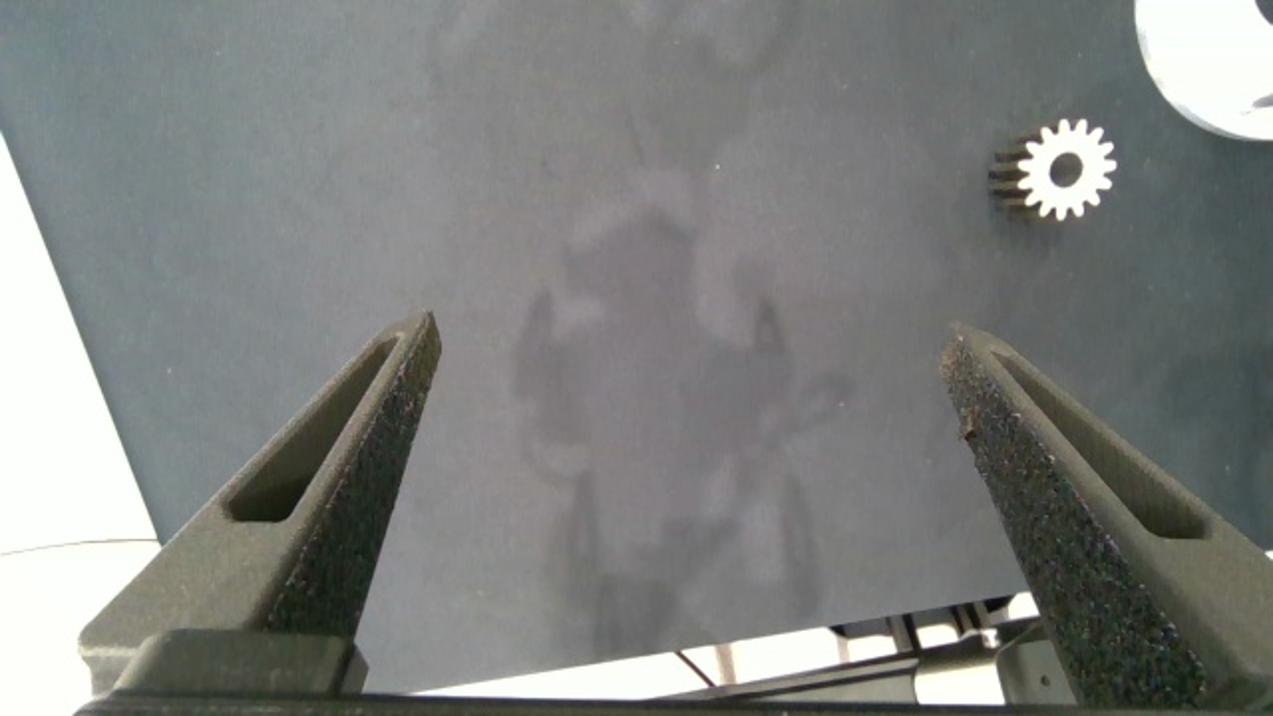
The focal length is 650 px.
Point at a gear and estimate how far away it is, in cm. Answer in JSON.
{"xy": [1049, 176], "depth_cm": 29.3}
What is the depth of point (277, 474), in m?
0.083
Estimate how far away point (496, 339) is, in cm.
32.1
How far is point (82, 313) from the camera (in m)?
0.314
